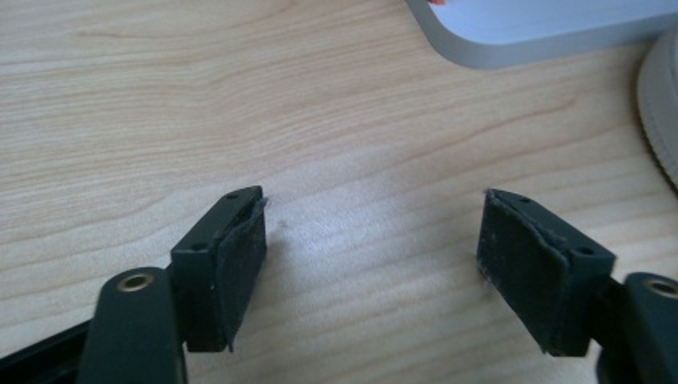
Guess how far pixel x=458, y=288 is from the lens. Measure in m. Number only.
0.101
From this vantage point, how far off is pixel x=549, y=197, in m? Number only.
0.115
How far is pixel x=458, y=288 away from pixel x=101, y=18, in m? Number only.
0.189
